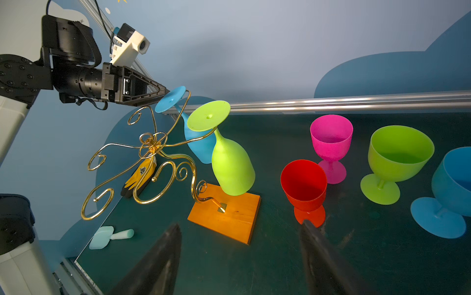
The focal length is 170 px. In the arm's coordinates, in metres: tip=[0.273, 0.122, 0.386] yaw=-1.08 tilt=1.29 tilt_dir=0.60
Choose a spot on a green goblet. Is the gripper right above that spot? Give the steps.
Green goblet: at (401, 150)
Spot straight below the gripper: (299, 293)
Gap right in the image: about 0.260 m
Gap up in the image: about 0.183 m
Image right, in the arm's axes = (cos(yaw), sin(yaw)) = (cos(-1.08), sin(-1.08)) = (0.471, -0.882)
Image up, in the arm's axes = (-sin(yaw), cos(yaw)) = (0.882, 0.471)
Move = gap right * image right + gap up * image up = 0.260 * (0.471, -0.882) + 0.183 * (0.882, 0.471) = (0.284, -0.143) m
Goal = tip + move = (0.273, 0.122) + (0.284, -0.143) = (0.557, -0.021) m
Distance to move = sqrt(0.284^2 + (-0.143)^2) = 0.318 m
Lined up (within 0.02 m)? 0.318 >= 0.02, so no
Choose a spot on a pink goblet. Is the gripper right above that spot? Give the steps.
Pink goblet: at (331, 128)
Spot straight below the gripper: (299, 293)
Gap right in the image: about 0.162 m
Gap up in the image: about 0.269 m
Image right, in the arm's axes = (cos(yaw), sin(yaw)) = (cos(-1.08), sin(-1.08)) = (0.471, -0.882)
Image up, in the arm's axes = (-sin(yaw), cos(yaw)) = (0.882, 0.471)
Move = gap right * image right + gap up * image up = 0.162 * (0.471, -0.882) + 0.269 * (0.882, 0.471) = (0.314, -0.016) m
Goal = tip + move = (0.273, 0.122) + (0.314, -0.016) = (0.587, 0.106) m
Distance to move = sqrt(0.314^2 + (-0.016)^2) = 0.314 m
Lined up (within 0.02 m)? 0.314 >= 0.02, so no
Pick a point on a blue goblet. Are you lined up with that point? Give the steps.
Blue goblet: at (202, 148)
Spot straight below the gripper: (299, 293)
Gap right in the image: about -0.144 m
Gap up in the image: about 0.235 m
Image right, in the arm's axes = (cos(yaw), sin(yaw)) = (cos(-1.08), sin(-1.08)) = (0.471, -0.882)
Image up, in the arm's axes = (-sin(yaw), cos(yaw)) = (0.882, 0.471)
Move = gap right * image right + gap up * image up = -0.144 * (0.471, -0.882) + 0.235 * (0.882, 0.471) = (0.139, 0.238) m
Goal = tip + move = (0.273, 0.122) + (0.139, 0.238) = (0.412, 0.360) m
Distance to move = sqrt(0.139^2 + 0.238^2) = 0.276 m
Lined up (within 0.02 m)? 0.276 >= 0.02, so no
